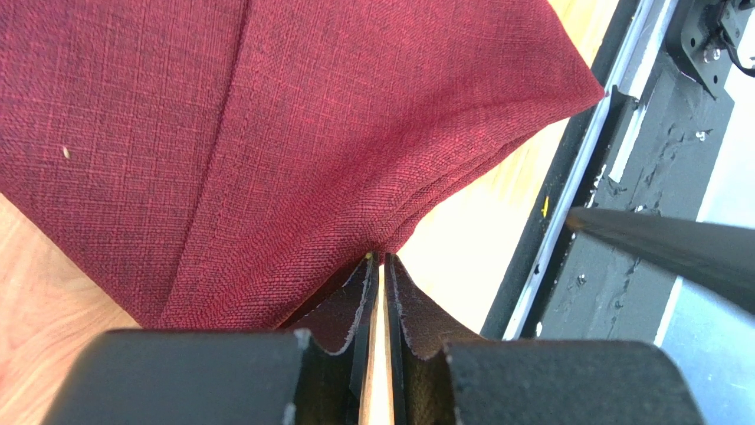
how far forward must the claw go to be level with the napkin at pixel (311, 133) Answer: 3.2cm
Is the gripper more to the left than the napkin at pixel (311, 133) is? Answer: no
